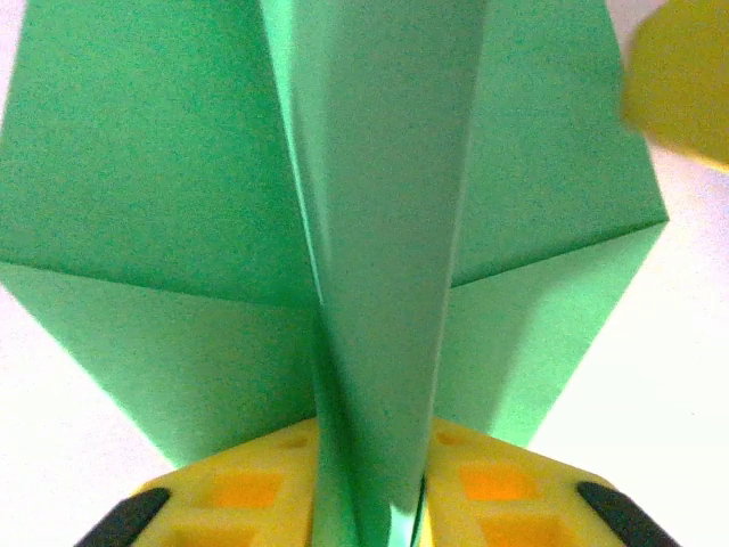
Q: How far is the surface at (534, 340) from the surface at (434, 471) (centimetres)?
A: ~5.0 cm
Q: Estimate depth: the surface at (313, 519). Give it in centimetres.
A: ~6.3 cm
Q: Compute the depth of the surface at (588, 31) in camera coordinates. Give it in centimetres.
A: ~9.8 cm
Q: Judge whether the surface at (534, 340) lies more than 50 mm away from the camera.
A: yes
